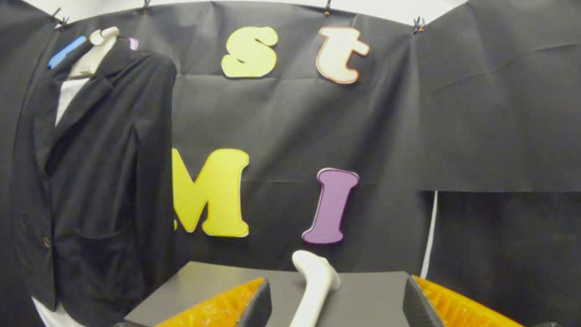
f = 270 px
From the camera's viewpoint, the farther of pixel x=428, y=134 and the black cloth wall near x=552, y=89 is pixel x=428, y=134.
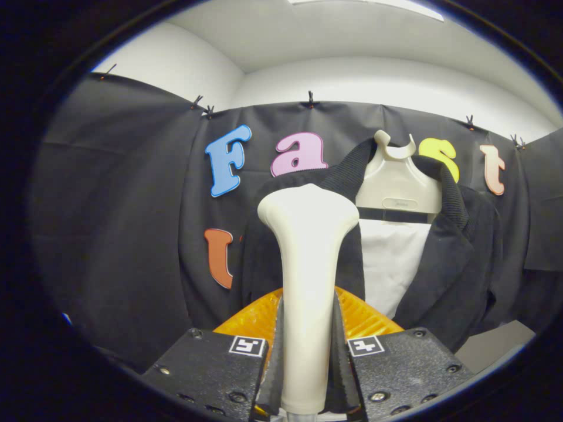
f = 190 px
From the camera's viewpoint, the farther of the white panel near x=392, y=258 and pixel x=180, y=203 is pixel x=180, y=203.
